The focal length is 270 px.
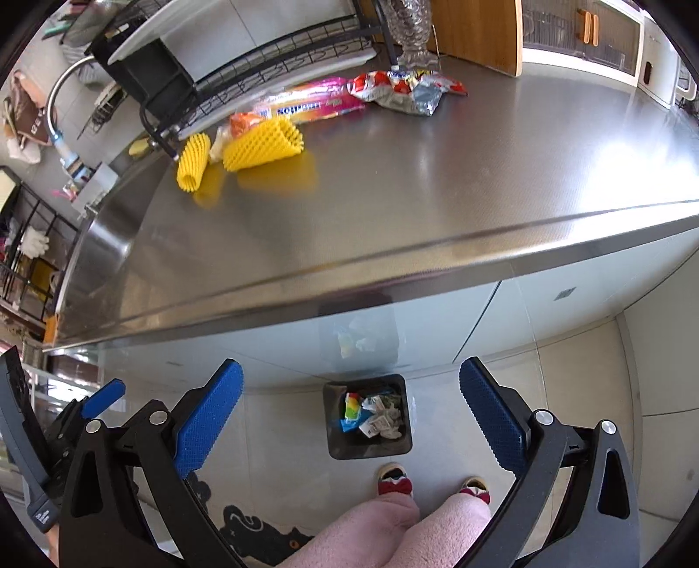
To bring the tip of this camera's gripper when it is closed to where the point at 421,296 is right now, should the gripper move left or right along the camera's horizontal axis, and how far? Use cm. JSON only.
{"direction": "right", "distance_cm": 5.0}

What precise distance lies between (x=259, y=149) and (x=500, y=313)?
1.215ft

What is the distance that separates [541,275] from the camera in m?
0.233

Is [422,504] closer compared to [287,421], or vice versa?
[422,504]

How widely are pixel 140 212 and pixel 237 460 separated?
1022 millimetres

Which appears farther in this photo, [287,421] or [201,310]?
[287,421]

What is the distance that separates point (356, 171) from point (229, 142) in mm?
177

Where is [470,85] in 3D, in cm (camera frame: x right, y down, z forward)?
(15.0, -25.0, 23.7)

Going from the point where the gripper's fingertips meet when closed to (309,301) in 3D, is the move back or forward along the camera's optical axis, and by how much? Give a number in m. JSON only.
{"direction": "forward", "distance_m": 0.051}

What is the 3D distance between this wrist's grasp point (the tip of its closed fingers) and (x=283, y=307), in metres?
0.077

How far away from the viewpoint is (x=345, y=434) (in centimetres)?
64.9

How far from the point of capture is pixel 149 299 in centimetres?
23.6

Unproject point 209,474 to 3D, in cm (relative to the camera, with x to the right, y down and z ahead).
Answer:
(-64.6, 86.5, 89.3)

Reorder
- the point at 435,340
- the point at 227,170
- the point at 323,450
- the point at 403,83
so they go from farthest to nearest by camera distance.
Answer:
the point at 323,450 > the point at 435,340 > the point at 227,170 > the point at 403,83

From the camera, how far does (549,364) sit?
732 mm

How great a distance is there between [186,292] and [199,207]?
4.41 inches

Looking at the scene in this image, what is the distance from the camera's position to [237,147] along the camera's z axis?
237 millimetres

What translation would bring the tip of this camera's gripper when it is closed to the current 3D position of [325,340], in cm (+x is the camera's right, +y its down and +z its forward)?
(-3.3, 3.4, 22.4)

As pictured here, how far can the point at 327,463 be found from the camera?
817mm

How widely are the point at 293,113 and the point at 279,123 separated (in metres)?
0.073

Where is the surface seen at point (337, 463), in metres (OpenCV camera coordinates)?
(-0.043, 0.625, 0.809)

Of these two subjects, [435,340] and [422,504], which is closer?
[435,340]

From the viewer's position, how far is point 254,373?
1.980ft

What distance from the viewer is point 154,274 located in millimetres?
250

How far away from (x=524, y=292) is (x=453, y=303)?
101 millimetres

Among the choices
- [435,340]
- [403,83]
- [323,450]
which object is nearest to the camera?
[403,83]

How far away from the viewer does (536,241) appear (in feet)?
0.479
